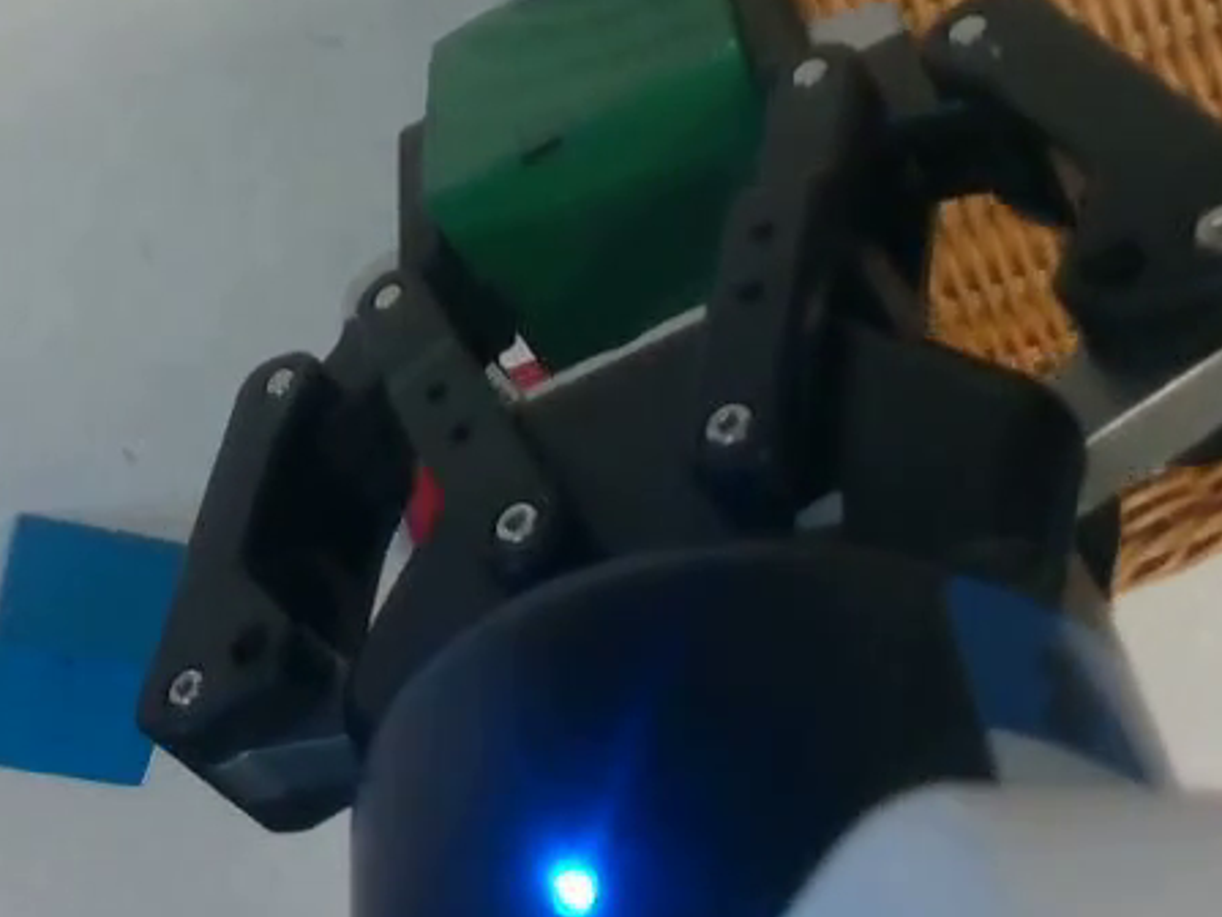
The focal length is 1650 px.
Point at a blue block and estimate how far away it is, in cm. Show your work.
Pixel: (85, 593)
Opposite edges: (53, 774), (101, 531)
Apparent span = √((101 − 53)² + (774 − 531)²) = 248 px
True span ≈ 6.7 cm
Distance from the camera = focal length × true span / apparent span = 1650 × 6.7 / 248 = 44.6 cm
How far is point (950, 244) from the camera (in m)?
0.404
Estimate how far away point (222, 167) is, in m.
0.404
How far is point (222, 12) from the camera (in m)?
0.380
